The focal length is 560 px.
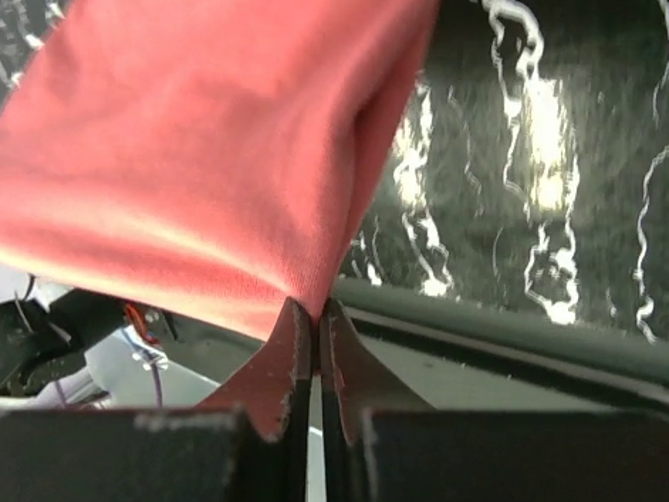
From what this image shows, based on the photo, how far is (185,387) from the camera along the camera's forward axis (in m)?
0.621

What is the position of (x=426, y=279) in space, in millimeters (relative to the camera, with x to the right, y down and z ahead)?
(49, 15, 298)

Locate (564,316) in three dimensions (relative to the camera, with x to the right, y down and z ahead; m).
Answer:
(0.104, 0.030, 0.254)

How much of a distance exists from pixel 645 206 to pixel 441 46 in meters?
0.099

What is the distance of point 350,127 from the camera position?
7.11 inches

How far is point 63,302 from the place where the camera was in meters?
0.554

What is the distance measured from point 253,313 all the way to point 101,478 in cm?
13.2

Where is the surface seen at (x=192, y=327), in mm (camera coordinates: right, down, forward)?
(-135, 72, 526)

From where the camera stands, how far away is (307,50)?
0.703 ft

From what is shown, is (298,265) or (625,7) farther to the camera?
(625,7)

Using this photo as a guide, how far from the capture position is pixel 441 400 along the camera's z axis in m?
0.341

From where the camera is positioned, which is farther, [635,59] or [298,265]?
[635,59]

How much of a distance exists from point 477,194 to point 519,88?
0.053m

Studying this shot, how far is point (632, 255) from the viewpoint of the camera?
0.218 m

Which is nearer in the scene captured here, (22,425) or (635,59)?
(22,425)

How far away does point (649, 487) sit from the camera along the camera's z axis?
32 mm

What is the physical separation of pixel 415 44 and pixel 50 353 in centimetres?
47.3

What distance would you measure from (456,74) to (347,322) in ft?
0.470

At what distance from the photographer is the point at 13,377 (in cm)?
49.7

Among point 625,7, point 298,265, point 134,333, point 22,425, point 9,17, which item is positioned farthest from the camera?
point 134,333

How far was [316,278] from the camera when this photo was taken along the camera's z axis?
14.5cm

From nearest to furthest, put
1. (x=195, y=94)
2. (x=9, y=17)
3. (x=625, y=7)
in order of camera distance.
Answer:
1. (x=625, y=7)
2. (x=195, y=94)
3. (x=9, y=17)

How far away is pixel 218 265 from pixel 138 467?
0.146 metres
